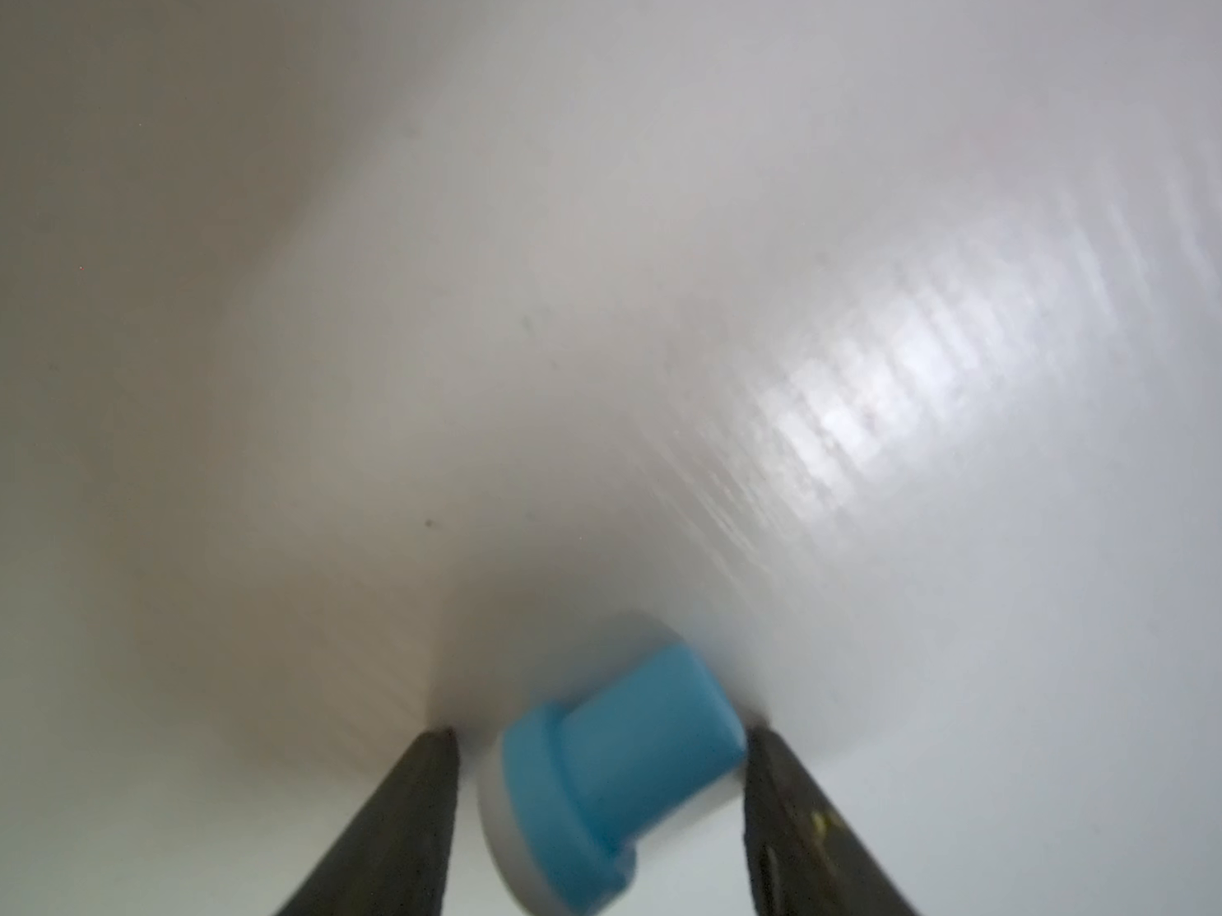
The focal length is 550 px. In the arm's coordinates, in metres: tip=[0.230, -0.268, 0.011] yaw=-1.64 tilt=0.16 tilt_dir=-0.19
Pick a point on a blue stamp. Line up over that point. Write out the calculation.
Blue stamp: pixel (631, 751)
Going straight down, the gripper lands at: (597, 759)
Gap right in the image: about 0.005 m
Gap up in the image: about 0.015 m
Image right, in the arm's axes = (cos(yaw), sin(yaw)) = (cos(-1.64), sin(-1.64)) = (-0.069, -0.998)
Image up, in the arm's axes = (-sin(yaw), cos(yaw)) = (0.998, -0.069)
Move = gap right * image right + gap up * image up = 0.005 * (-0.069, -0.998) + 0.015 * (0.998, -0.069) = (0.015, -0.006) m
Goal = tip + move = (0.230, -0.268) + (0.015, -0.006) = (0.245, -0.274) m
Length of the move = sqrt(0.015^2 + (-0.006)^2) = 0.016 m
Lined up to begin with (within 0.02 m)? 0.016 < 0.02, so yes
